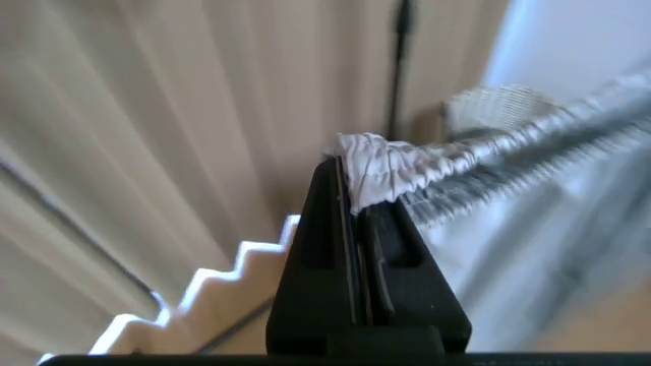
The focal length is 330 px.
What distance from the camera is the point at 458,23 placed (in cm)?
99.1

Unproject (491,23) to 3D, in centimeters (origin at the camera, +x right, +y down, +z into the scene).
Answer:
(54.9, -51.6, 106.4)

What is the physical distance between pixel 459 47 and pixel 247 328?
1104 mm

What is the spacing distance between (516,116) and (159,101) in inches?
38.36

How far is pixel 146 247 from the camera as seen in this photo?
0.85 m

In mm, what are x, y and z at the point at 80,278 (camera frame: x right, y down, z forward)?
(-595, 236, 806)

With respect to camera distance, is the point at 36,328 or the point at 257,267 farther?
the point at 257,267

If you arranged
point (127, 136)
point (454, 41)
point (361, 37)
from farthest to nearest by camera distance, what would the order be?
point (454, 41), point (361, 37), point (127, 136)

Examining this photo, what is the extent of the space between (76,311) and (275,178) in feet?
2.06

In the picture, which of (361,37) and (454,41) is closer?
(361,37)

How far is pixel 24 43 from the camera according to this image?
1.611 ft

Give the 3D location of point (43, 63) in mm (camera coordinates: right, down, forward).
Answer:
(-439, -187, 515)

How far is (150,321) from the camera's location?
100.0cm

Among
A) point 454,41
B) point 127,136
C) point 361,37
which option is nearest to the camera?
point 127,136

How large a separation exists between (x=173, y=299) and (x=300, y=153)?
1.976ft

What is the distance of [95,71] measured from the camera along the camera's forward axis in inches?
21.19

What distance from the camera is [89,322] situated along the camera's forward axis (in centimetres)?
90.2

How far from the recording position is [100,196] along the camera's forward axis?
694mm

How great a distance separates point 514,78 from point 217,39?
1050 mm

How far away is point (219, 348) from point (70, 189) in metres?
0.60

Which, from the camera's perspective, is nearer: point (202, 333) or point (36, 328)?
point (36, 328)

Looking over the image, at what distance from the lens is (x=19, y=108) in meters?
0.52

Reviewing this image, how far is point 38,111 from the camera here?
0.54 m
